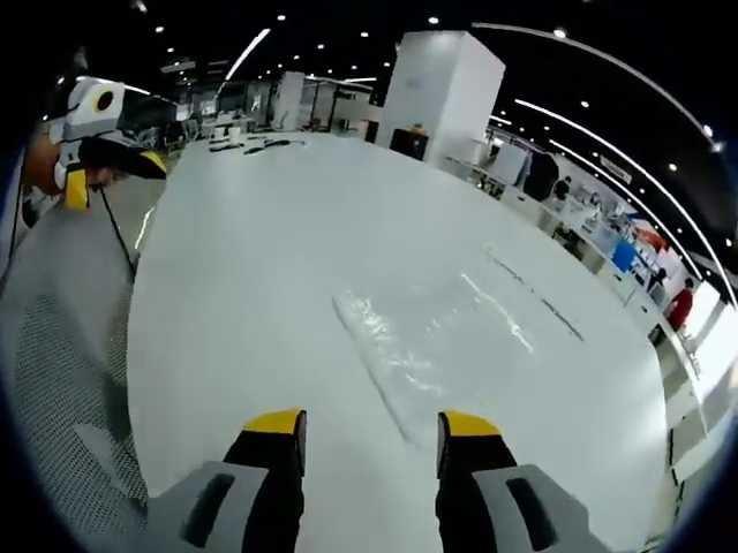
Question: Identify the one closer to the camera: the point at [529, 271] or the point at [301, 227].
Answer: the point at [301, 227]

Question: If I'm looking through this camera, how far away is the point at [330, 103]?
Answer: The camera is 483.9 cm from the point at [330, 103].

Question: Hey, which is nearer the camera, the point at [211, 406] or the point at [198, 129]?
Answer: Should be the point at [211, 406].

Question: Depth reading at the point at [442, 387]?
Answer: That's 20.1 cm.

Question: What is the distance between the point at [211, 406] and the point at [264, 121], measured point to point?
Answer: The distance is about 685.3 cm.

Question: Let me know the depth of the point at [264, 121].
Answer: Its depth is about 459.9 cm.

